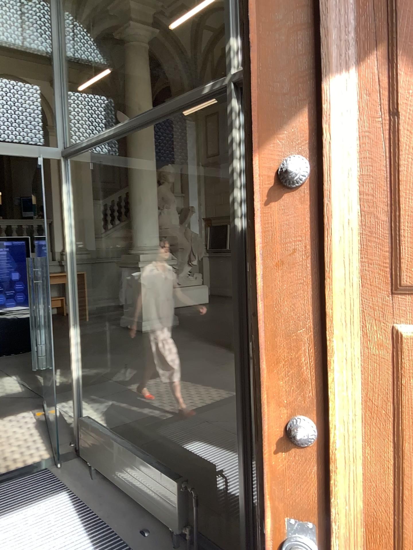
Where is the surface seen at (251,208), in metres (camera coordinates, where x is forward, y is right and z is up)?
(0.97, 0.10, 0.13)

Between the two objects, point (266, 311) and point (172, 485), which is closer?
point (266, 311)

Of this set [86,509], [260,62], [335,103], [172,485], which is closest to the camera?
[335,103]

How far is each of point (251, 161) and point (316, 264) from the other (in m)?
0.25

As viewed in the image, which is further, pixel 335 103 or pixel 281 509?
pixel 281 509

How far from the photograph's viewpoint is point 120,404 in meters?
4.57

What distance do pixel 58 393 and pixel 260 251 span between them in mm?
4585

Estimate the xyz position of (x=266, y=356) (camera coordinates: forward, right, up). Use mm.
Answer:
(950, 127, -182)

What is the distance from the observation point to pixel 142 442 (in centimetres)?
297

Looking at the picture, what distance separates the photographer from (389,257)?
84cm

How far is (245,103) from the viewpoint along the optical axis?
989 mm

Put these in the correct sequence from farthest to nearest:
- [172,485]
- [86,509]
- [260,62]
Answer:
[86,509] > [172,485] > [260,62]

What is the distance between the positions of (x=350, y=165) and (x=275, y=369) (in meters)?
0.43

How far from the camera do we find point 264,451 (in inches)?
38.5

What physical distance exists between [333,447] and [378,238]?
41cm

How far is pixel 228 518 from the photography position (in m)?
2.67

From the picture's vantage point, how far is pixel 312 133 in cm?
88

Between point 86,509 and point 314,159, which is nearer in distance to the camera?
point 314,159

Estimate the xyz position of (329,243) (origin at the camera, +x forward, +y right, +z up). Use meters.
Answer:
(0.87, 0.23, 0.05)

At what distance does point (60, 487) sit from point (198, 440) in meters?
1.15

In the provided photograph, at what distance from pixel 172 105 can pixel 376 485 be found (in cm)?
200

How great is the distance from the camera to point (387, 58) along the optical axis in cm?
81

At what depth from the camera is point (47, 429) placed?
4.04 metres
